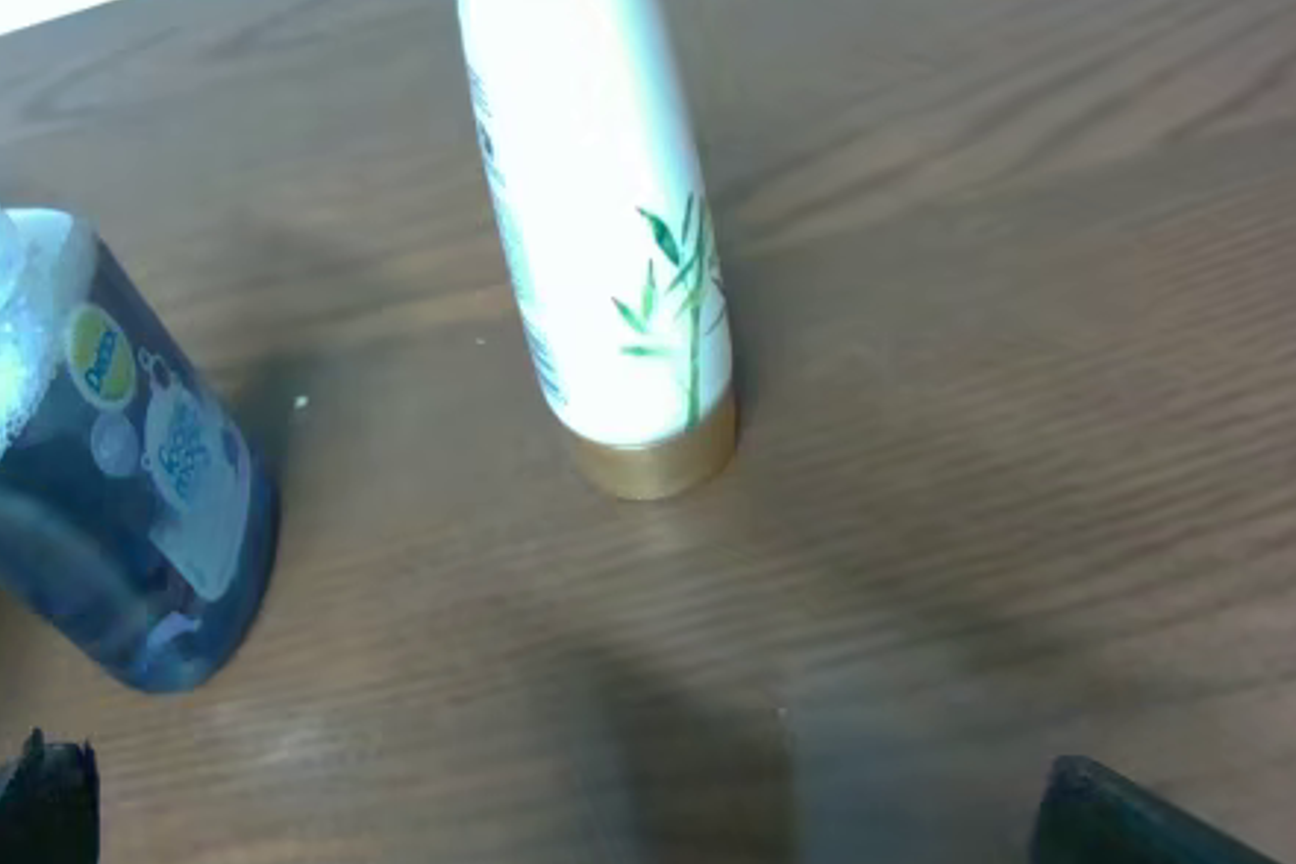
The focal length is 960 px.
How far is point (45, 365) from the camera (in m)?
0.19
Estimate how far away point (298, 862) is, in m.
0.21
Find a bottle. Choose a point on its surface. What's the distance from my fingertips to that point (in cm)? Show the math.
Where the fingertips would meet: pixel (559, 830), depth ≈ 9.5 cm
Bottle: pixel (586, 142), depth ≈ 17.2 cm
Forward = object depth - fingertip depth = 17.2 - 9.5 = 7.7 cm
Right of the fingertips ≈ 0.5 cm
Down from the fingertips ≈ -9.6 cm
Distance = √(forward² + right² + down²) = √(7.7² + 0.5² + (-9.6)²) = 12.3 cm
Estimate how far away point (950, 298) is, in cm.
27.1
